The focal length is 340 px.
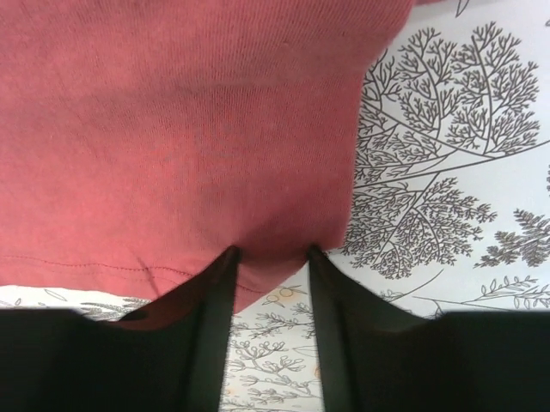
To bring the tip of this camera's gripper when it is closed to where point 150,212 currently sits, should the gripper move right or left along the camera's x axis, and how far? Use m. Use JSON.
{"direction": "left", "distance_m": 0.049}

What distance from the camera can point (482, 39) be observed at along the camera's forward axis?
0.092 metres

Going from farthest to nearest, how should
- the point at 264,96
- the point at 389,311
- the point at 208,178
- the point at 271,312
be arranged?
the point at 271,312, the point at 208,178, the point at 264,96, the point at 389,311

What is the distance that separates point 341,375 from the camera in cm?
7.1

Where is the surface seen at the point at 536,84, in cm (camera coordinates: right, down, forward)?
(7.7, -3.7, 9.8)

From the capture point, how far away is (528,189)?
12.2 centimetres

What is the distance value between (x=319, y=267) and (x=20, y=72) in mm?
105

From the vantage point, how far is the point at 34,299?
0.638 feet

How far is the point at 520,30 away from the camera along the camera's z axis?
0.296 feet

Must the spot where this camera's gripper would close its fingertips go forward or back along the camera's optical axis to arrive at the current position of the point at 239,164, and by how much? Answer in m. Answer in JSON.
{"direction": "back", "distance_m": 0.030}

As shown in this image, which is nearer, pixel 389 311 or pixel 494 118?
pixel 389 311

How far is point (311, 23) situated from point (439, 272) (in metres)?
0.123

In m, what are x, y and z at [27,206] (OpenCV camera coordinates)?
(-0.103, -0.001, 0.139)

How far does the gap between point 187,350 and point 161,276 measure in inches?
4.19

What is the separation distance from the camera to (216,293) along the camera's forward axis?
95 millimetres

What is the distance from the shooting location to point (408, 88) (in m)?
0.102

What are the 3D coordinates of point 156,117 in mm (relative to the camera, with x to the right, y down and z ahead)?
(-37, -29, 106)

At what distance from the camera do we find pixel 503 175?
4.68 inches

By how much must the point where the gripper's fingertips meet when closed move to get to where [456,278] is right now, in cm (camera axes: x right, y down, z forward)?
(8.5, 1.3, 0.5)

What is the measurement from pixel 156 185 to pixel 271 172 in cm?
4.4

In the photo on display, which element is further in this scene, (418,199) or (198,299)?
(418,199)

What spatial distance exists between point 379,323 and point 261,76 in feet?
0.228

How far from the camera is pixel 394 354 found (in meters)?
0.048

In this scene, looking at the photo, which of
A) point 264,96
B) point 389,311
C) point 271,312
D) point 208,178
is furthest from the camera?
point 271,312

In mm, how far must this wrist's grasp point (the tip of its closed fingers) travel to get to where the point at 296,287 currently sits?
29

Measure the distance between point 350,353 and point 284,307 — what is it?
4.69 inches

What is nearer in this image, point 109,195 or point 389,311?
point 389,311
